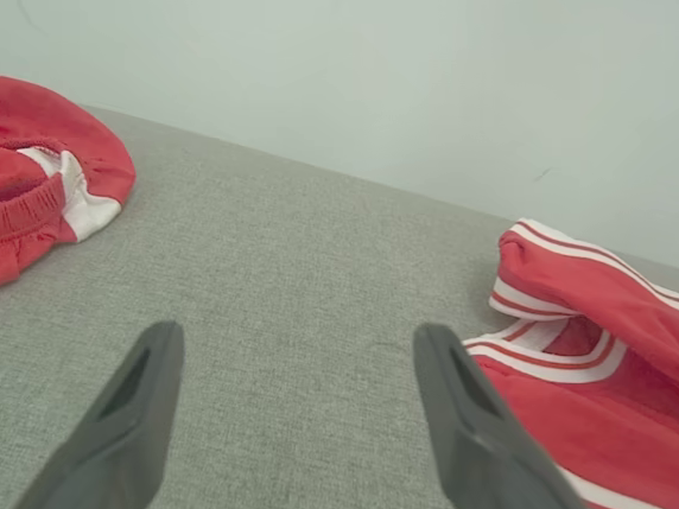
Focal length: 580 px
distance from camera to pixel [153, 106] (mm): 628
proximity winner pixel [65, 190] vs pixel [338, 165]: pixel [65, 190]
closest between pixel [30, 236] and pixel [611, 84]: pixel [30, 236]
